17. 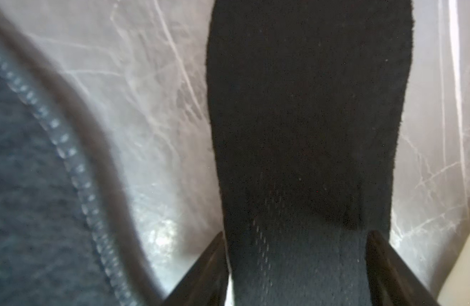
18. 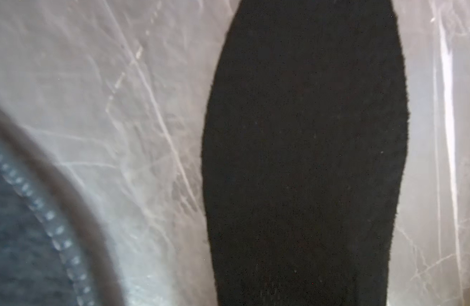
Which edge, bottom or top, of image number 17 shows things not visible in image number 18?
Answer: bottom
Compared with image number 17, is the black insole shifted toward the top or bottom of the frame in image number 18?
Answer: bottom
